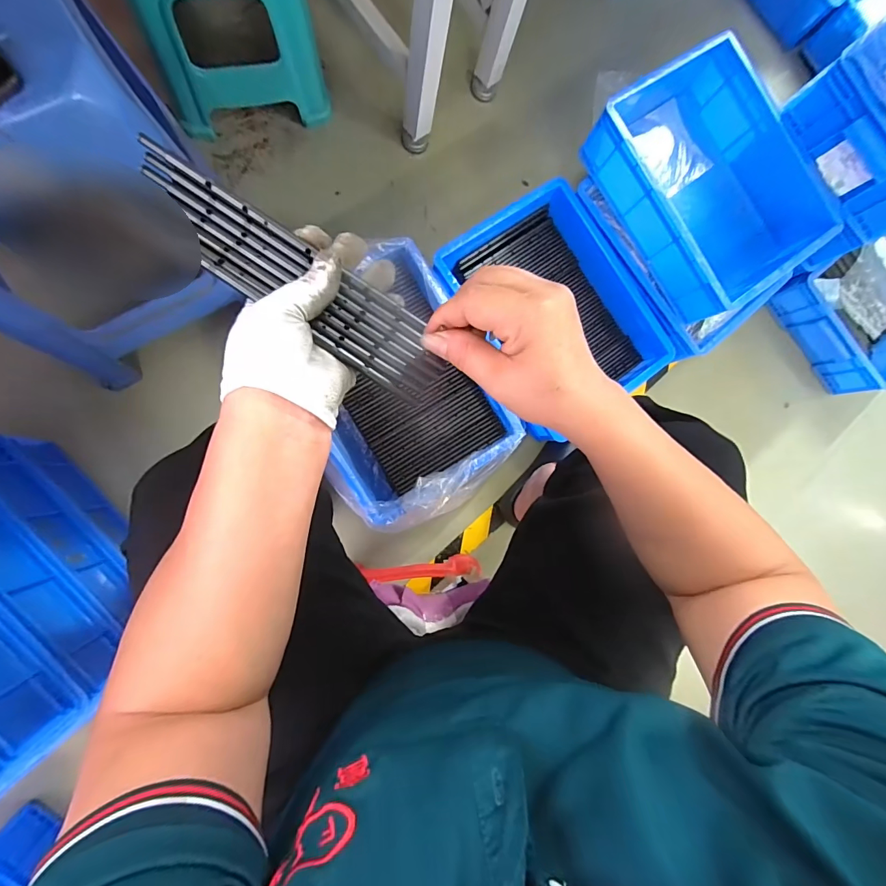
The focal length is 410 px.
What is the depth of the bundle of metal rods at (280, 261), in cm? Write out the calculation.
Edge pixels: (141, 169), (446, 371)
Actual size ≈ 24.8 cm
Size in pixels = √((446 − 141)² + (371 − 169)²) = 366 px
Distance from the camera = focal length × actual size ÷ size in pixels = 410 × 24.8 ÷ 366 = 27.8 cm
